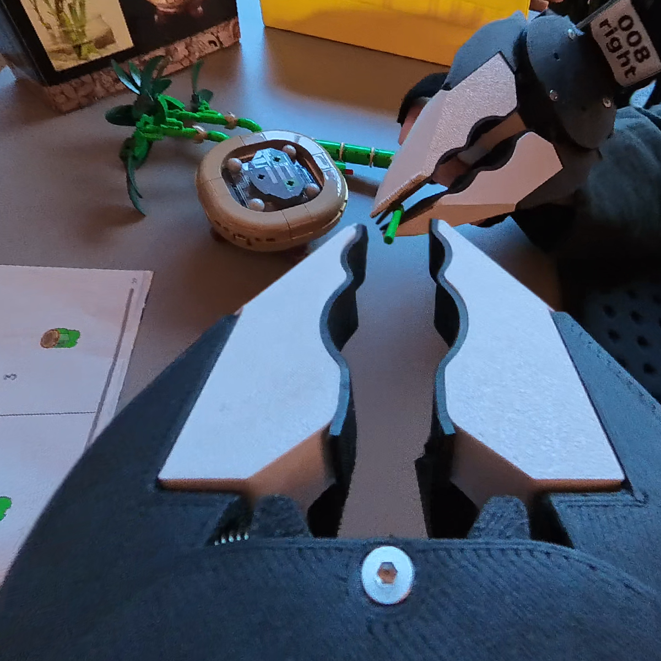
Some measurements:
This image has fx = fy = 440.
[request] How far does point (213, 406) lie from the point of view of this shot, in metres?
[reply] 0.082
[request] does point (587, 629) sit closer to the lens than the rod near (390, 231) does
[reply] yes
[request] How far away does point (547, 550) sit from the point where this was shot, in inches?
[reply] 2.1
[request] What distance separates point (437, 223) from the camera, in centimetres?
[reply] 12.5
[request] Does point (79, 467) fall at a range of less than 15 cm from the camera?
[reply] yes
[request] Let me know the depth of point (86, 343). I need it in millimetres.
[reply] 304
